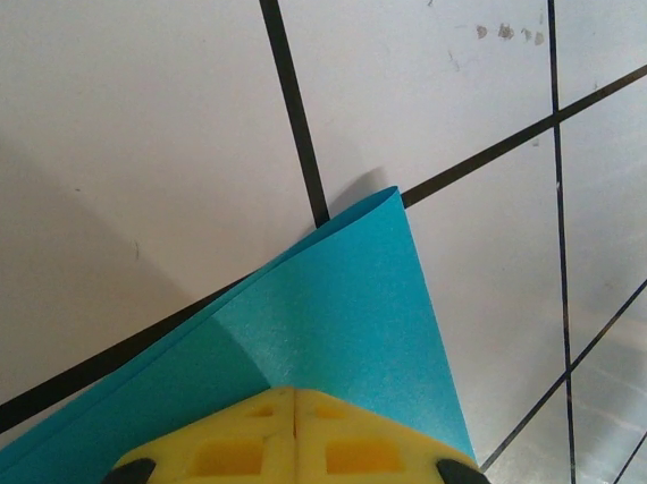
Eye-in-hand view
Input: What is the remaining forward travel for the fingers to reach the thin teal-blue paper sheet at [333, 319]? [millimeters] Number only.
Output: 11
